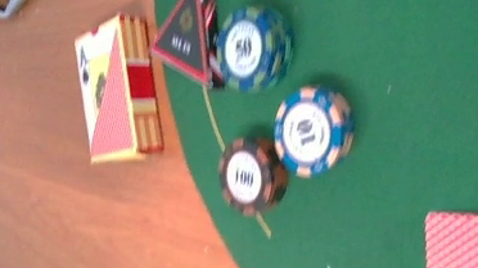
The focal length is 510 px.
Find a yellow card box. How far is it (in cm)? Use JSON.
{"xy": [112, 53], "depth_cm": 33.3}
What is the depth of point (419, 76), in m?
0.208
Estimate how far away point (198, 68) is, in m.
0.288
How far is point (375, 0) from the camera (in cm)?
21.8
